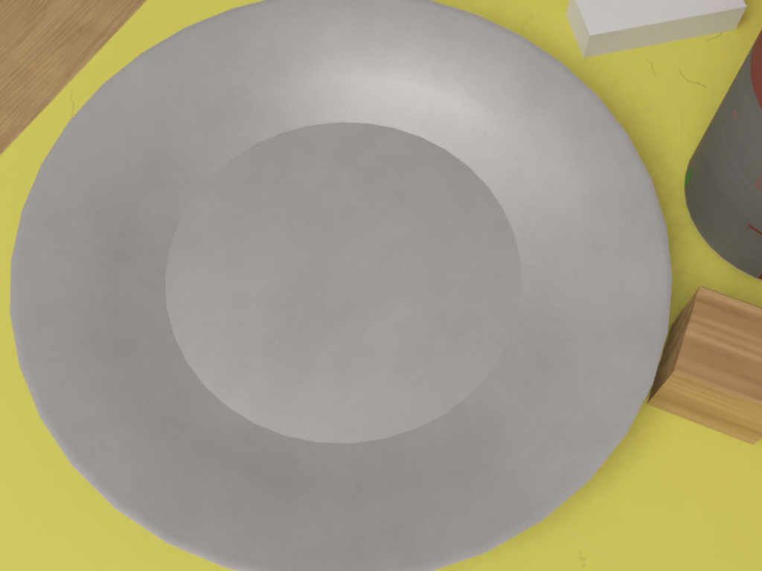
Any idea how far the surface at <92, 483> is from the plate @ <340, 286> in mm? 108 mm.
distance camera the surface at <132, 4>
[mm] 1505 mm.
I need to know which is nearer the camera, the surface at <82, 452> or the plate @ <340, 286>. The surface at <82, 452>.
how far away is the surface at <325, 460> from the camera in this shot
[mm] 311 mm.
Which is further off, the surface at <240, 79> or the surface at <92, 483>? The surface at <240, 79>.
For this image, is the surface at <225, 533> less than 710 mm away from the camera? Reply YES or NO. YES.
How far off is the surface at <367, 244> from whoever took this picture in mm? 348 mm.
